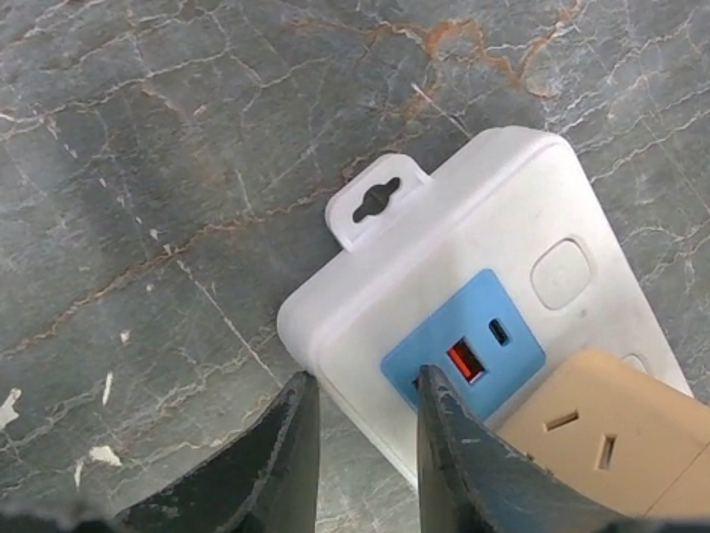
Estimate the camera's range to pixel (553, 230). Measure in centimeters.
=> 15.0 cm
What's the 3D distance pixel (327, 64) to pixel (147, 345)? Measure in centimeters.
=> 7.7 cm
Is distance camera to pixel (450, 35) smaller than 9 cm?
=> Nope
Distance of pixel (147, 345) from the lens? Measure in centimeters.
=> 15.3 cm
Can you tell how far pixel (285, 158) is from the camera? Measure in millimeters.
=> 155 mm
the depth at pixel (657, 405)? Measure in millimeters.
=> 131 mm
